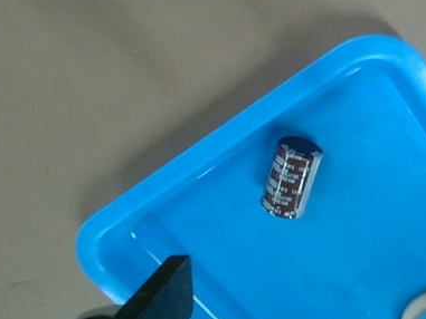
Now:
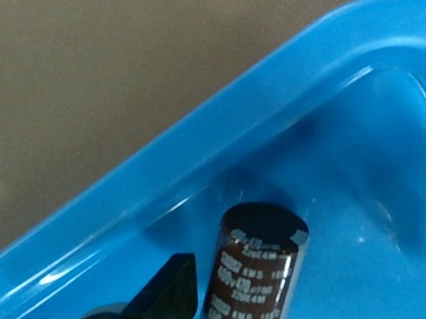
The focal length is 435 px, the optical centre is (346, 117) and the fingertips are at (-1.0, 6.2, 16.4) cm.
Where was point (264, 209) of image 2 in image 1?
[296, 139]
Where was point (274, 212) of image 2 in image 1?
[304, 142]
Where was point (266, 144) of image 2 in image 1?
[299, 108]
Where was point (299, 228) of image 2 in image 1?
[316, 150]
